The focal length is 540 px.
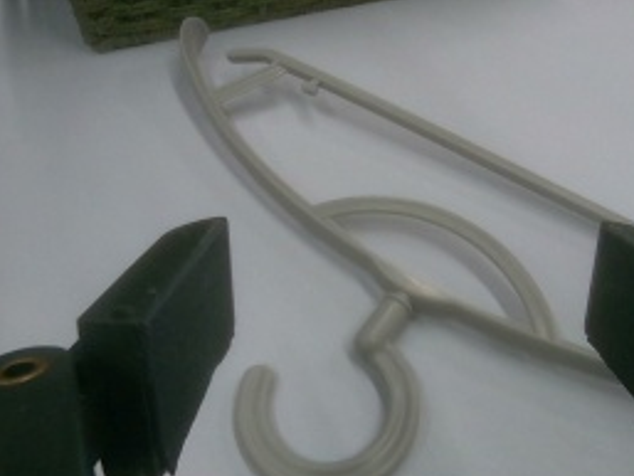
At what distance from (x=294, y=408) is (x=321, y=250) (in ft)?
0.24

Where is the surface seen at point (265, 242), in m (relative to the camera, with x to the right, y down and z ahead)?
(-0.023, 0.002, 0.248)

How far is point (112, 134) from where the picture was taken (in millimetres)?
297

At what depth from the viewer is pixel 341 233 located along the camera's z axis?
246 millimetres

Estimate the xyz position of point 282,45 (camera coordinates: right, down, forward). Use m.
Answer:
(-0.023, -0.131, 0.362)

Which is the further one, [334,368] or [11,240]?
[11,240]

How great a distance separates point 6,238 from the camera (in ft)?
0.82

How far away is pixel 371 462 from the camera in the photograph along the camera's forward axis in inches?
7.09

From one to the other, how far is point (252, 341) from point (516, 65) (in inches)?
10.41

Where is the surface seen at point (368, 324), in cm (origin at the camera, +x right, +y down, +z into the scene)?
(2.1, 3.4, 21.2)

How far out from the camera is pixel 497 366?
0.676 ft

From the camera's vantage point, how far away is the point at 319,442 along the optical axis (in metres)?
0.19

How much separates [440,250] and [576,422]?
0.298 ft

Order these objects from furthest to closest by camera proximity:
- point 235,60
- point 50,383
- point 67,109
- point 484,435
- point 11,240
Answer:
1. point 235,60
2. point 67,109
3. point 11,240
4. point 484,435
5. point 50,383

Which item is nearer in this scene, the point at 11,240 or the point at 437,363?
the point at 437,363

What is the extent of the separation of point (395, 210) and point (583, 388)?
112mm

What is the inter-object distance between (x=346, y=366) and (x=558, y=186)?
0.15 meters

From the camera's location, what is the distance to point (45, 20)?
37.4cm

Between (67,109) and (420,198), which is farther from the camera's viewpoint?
(67,109)

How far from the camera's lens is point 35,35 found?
1.191 ft

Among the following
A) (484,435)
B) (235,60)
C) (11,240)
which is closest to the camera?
(484,435)

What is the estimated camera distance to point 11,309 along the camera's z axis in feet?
0.74

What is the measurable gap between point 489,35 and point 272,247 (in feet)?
0.82
